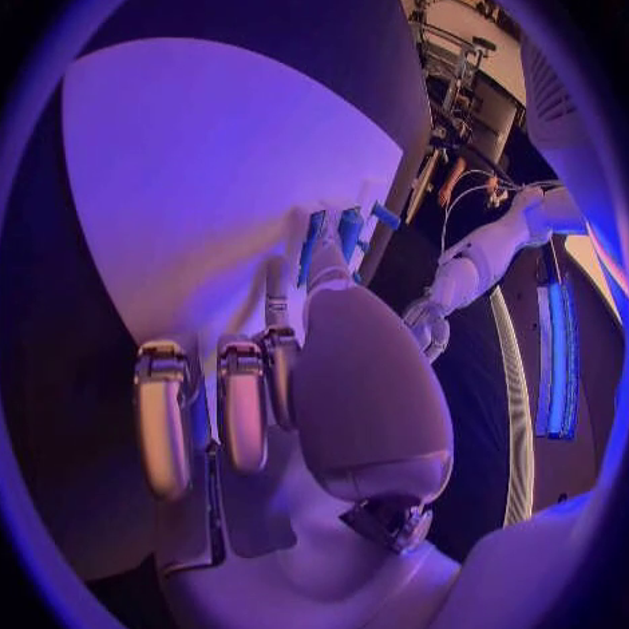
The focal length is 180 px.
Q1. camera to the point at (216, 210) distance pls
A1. 73 millimetres.

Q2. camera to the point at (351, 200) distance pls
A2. 181 millimetres.

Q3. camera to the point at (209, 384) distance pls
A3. 126 millimetres.

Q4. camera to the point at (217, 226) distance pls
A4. 77 millimetres.

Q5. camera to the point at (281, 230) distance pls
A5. 118 millimetres.

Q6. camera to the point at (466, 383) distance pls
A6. 1224 millimetres.

